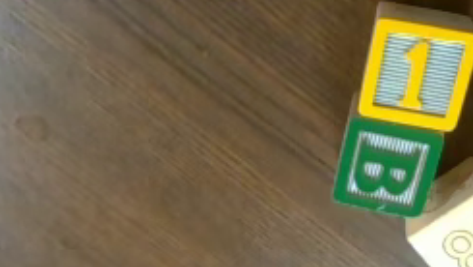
The way the green cube located at 390,151 must go, vertically in the frame, to land at the yellow cube located at 423,41 is up.
To reach the horizontal middle of the picture, the green cube located at 390,151 must slide left.
To reach the horizontal middle of the picture, the yellow cube located at 423,41 must slide left.
